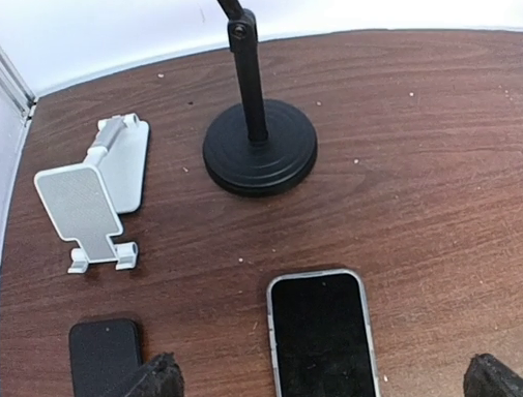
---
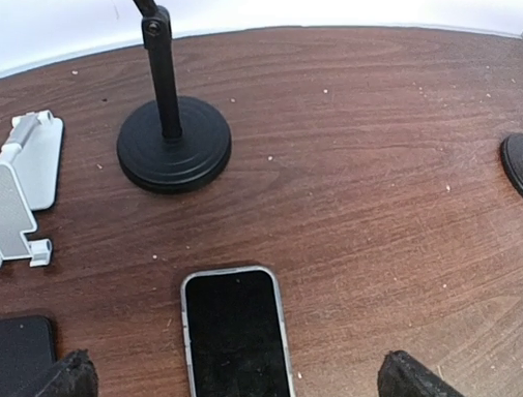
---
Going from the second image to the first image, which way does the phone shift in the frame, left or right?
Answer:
right
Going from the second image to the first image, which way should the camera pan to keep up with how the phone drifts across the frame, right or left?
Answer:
right
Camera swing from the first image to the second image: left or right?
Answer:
right
